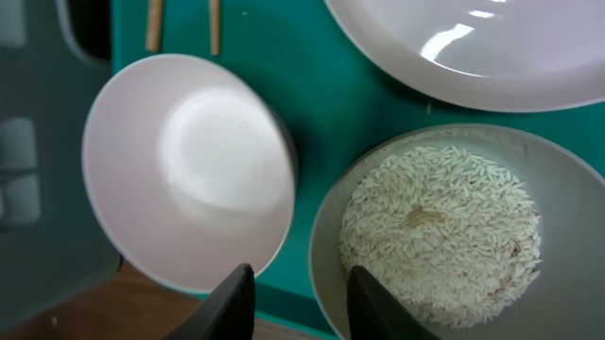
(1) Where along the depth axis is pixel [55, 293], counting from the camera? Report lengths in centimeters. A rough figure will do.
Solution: about 19 cm
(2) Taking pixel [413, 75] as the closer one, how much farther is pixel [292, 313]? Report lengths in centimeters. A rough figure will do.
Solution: about 5 cm
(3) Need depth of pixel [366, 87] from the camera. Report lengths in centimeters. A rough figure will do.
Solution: about 16 cm
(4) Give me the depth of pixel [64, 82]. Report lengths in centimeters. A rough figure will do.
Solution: about 17 cm
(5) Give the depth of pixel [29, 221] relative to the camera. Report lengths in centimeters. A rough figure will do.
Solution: about 17 cm
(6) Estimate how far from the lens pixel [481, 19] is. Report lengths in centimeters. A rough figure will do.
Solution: about 14 cm
